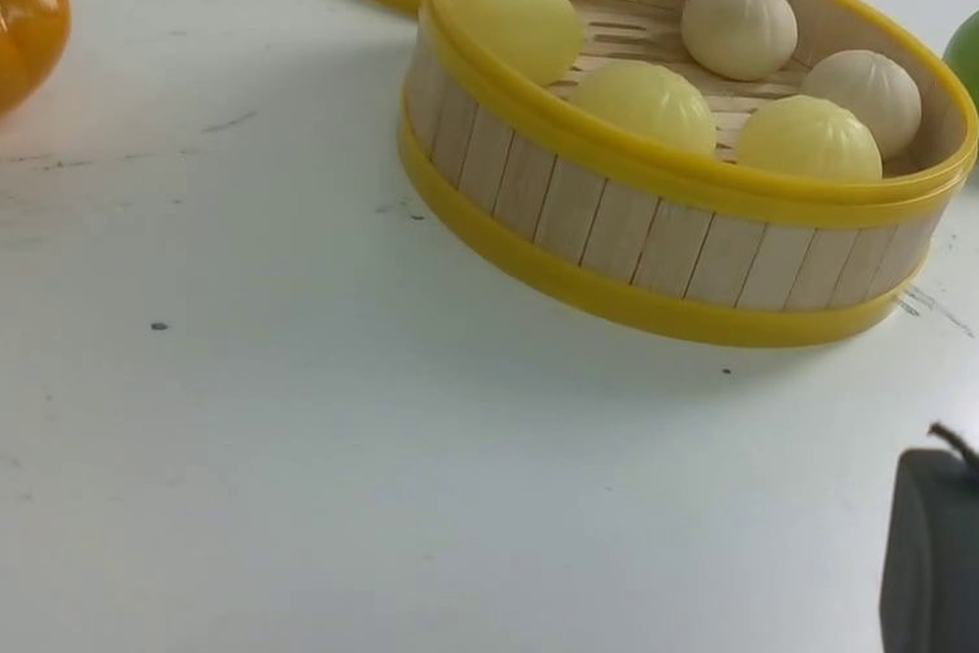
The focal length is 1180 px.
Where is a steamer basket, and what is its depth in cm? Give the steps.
Position in the image: (700, 248)
Edge pixels: (418, 37), (931, 234)
Apparent size = √((931 - 418)² + (234 - 37)²) = 550 px
Real size ≈ 19.8 cm
Distance from the camera = focal length · real size / apparent size = 1180 · 19.8 / 550 = 42.5 cm
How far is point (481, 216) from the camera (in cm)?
40.9
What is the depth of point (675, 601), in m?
0.311
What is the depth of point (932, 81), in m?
0.492
